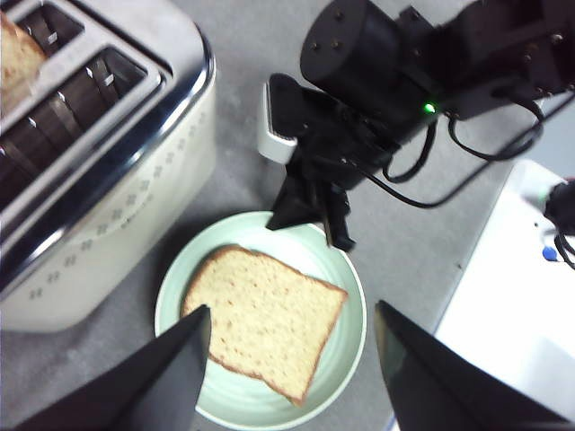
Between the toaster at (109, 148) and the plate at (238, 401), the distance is 248 mm.
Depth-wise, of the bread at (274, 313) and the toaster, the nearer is the toaster.
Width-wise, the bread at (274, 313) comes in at 139 mm.
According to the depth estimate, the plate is 369 mm from the camera.
